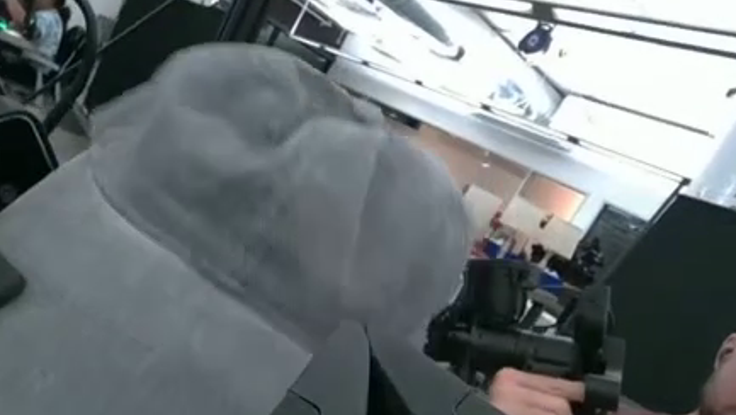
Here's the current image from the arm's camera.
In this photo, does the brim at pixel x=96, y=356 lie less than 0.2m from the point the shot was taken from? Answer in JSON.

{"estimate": true}

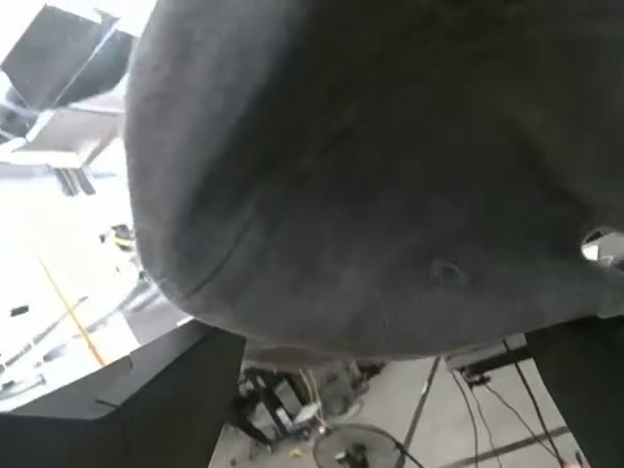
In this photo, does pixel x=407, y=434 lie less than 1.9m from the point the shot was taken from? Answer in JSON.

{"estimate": false}

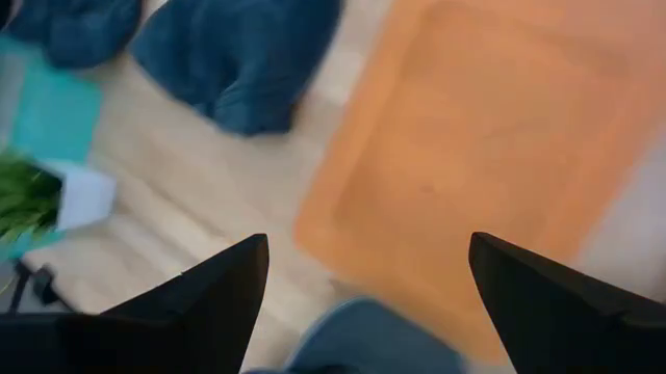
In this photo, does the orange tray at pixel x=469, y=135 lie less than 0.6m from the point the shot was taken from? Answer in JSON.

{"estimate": true}

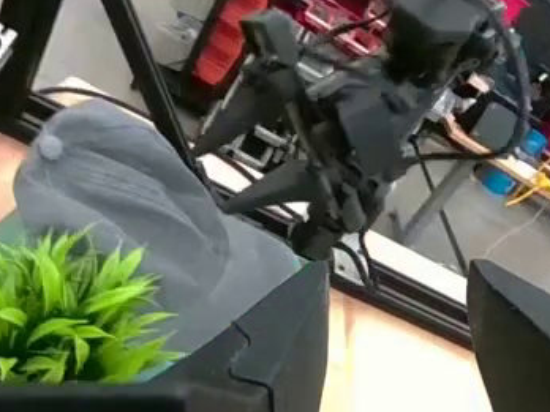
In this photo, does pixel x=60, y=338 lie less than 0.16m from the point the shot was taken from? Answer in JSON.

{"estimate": false}

